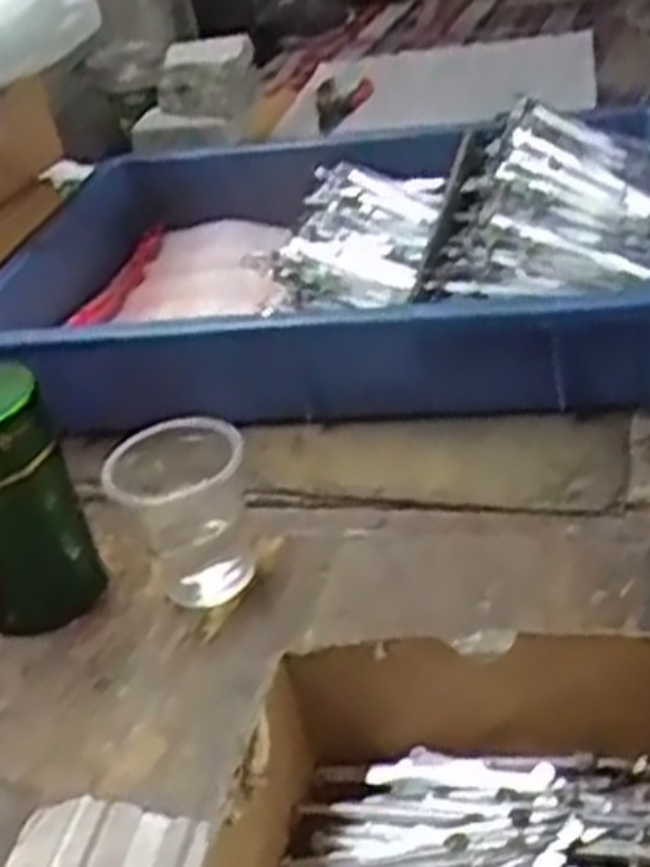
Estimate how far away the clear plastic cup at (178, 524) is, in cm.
58.0
